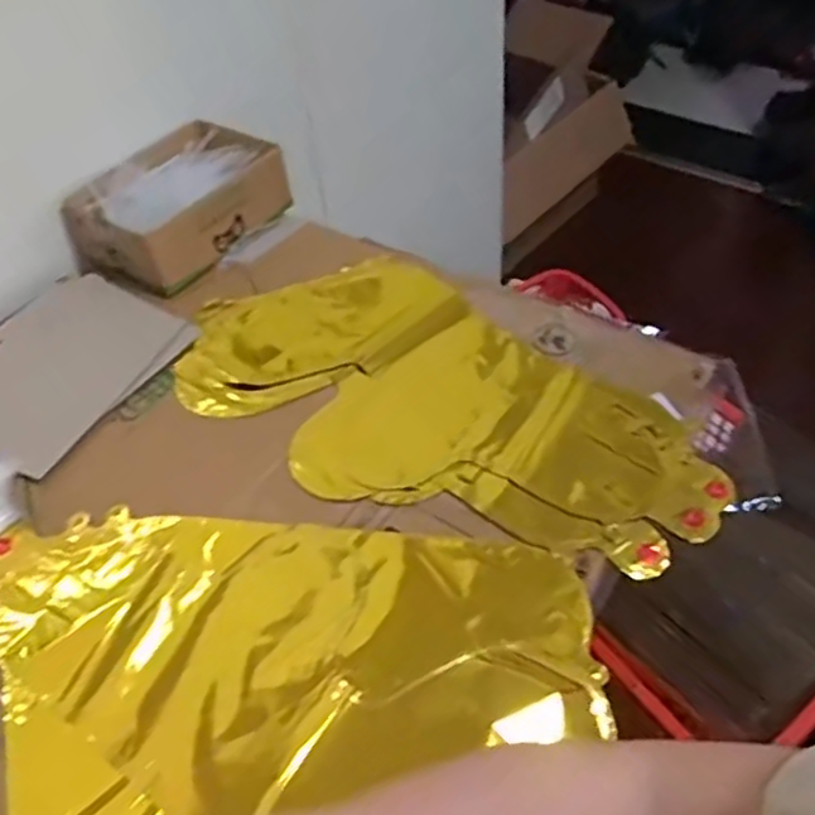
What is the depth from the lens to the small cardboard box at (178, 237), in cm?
78.1
